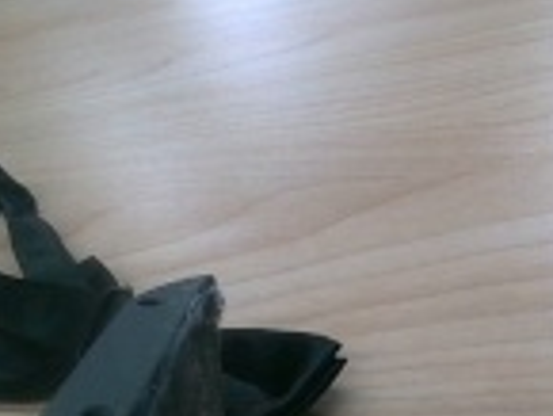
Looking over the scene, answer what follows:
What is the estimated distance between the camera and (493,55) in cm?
26.4

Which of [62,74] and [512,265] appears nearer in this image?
[512,265]

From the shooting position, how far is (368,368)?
0.577 feet

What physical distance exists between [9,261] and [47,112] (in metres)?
0.093

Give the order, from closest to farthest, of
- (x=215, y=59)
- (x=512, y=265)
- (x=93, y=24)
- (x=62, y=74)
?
(x=512, y=265) < (x=215, y=59) < (x=62, y=74) < (x=93, y=24)

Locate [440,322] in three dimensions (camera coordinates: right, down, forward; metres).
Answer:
(0.036, 0.025, 0.180)

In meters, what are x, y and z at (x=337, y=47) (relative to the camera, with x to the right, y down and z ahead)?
(0.022, -0.056, 0.301)

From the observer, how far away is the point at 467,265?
191 millimetres

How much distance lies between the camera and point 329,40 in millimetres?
308

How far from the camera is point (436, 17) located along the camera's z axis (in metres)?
0.297

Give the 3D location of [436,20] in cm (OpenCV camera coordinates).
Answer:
(5.7, -6.5, 29.6)

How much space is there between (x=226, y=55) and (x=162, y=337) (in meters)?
0.248

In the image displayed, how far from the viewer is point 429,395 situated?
16.5cm

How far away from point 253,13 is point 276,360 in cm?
21.0

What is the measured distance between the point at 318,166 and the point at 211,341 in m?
0.145

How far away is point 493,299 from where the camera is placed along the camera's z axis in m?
0.180

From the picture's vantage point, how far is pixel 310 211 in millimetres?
228

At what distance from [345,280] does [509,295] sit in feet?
0.133

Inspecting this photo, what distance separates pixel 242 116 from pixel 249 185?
0.043m

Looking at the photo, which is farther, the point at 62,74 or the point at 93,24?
the point at 93,24

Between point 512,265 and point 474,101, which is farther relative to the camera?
point 474,101

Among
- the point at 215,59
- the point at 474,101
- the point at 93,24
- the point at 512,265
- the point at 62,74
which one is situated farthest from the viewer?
the point at 93,24

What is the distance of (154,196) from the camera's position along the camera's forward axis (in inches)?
10.18
